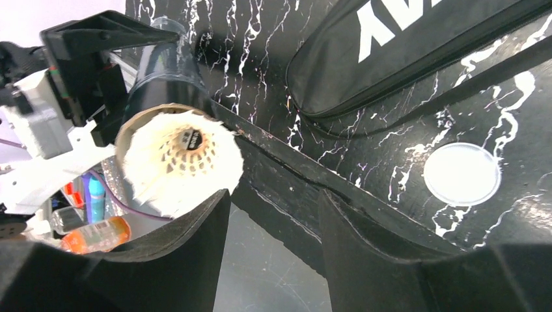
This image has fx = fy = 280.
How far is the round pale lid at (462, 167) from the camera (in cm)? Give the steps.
Real size ~ 6.6 cm
Edges: (462, 143), (462, 205)
Apparent size = 205 - 143 = 62 px
Distance from the camera = focal length * real size / apparent size = 280 * 6.6 / 62 = 29.8 cm
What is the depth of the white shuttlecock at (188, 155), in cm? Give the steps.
Real size ~ 7.1 cm
Edges: (130, 182), (233, 136)
Apparent size = sqrt((233 - 130)**2 + (182 - 136)**2) = 113 px
Distance from the camera = focal length * real size / apparent size = 280 * 7.1 / 113 = 17.6 cm
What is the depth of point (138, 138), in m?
0.166
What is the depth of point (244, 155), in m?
0.480
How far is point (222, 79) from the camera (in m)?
0.475
